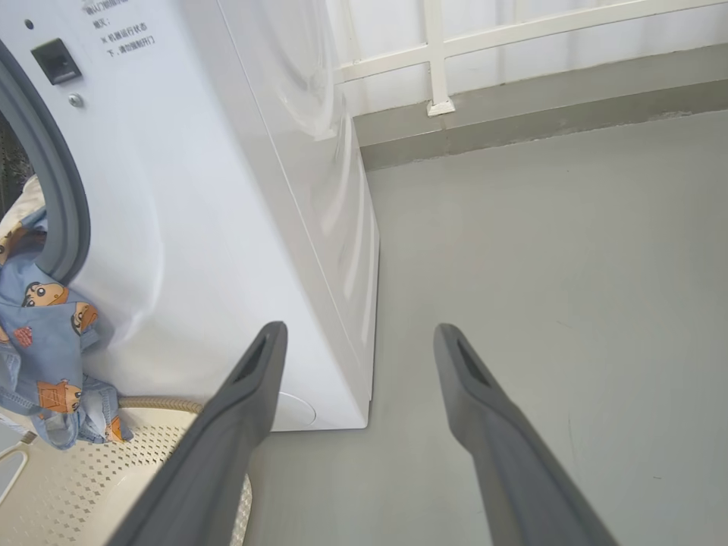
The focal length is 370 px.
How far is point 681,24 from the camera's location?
2.803 feet

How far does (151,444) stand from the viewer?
45.8 centimetres

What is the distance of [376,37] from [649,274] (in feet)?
2.363

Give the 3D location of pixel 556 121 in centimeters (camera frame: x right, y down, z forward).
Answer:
(43.1, -34.0, 83.5)

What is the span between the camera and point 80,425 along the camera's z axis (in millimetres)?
391

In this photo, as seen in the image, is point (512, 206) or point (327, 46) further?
point (512, 206)

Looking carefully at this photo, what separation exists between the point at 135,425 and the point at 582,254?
0.674 meters

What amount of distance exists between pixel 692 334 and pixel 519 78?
0.751 meters

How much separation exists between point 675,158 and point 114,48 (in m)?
0.919

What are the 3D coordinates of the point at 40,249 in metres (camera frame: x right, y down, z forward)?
(-0.308, -0.023, 0.332)

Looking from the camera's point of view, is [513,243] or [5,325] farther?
[513,243]

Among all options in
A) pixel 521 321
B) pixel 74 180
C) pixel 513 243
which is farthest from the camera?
pixel 513 243

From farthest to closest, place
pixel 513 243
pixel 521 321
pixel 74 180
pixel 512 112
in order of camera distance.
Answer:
1. pixel 512 112
2. pixel 513 243
3. pixel 521 321
4. pixel 74 180

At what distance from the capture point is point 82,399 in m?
0.380

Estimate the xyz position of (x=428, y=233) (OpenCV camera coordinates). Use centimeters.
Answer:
(12.1, -7.5, 70.4)

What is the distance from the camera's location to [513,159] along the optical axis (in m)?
0.848

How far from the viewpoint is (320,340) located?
323mm

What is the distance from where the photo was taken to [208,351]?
13.62 inches

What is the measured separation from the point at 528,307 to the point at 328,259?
1.084 feet

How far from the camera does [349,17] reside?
803 mm

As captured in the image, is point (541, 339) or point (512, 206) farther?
point (512, 206)

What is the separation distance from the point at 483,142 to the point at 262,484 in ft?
2.640

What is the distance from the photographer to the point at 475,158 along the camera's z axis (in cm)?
89.0
